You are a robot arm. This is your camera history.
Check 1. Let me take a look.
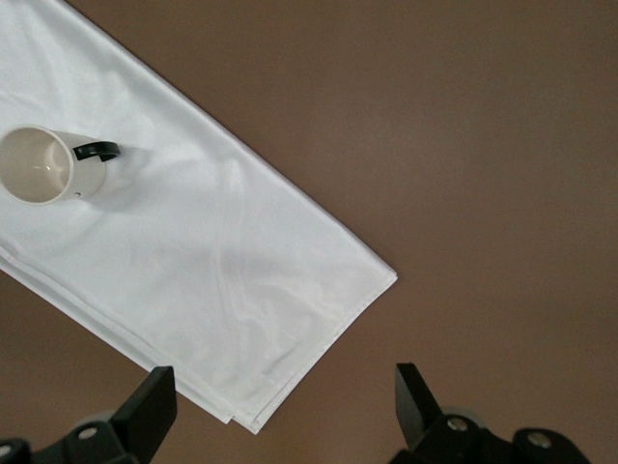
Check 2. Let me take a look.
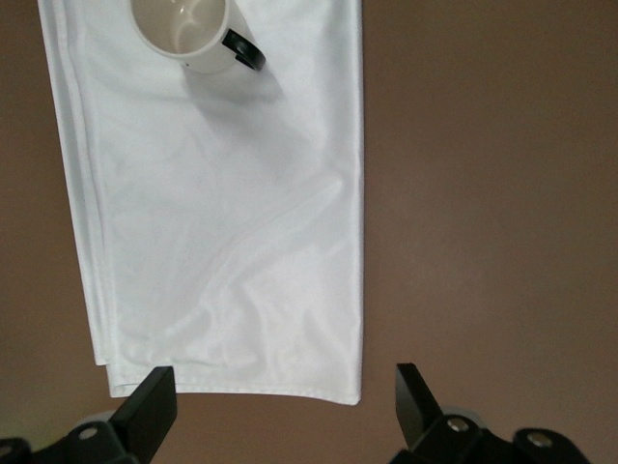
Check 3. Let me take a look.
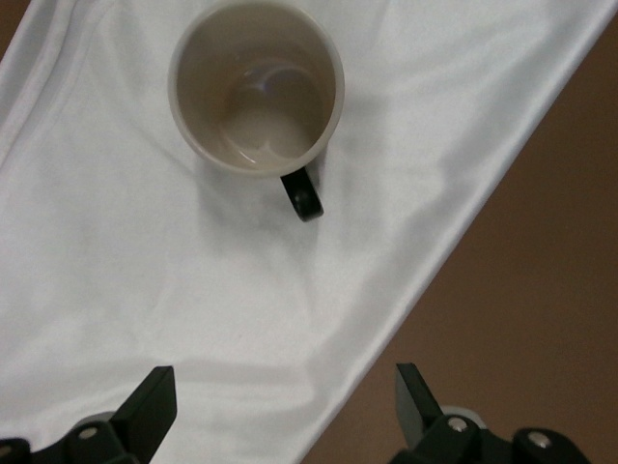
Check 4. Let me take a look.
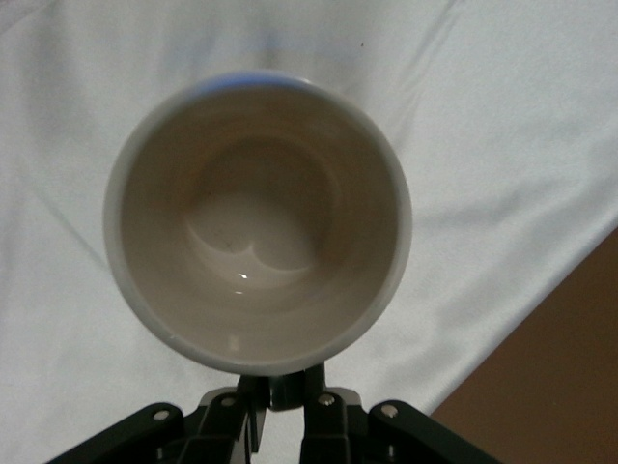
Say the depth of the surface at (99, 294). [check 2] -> 48.1 cm from the camera.
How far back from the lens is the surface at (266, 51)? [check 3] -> I'd estimate 26.4 cm.
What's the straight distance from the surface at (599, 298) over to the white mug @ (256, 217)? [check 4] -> Somewhere around 22.5 cm.
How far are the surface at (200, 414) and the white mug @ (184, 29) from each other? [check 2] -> It's about 48.8 cm.
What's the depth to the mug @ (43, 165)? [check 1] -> I'd say 51.2 cm.
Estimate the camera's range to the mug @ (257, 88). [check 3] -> The depth is 28.0 cm.
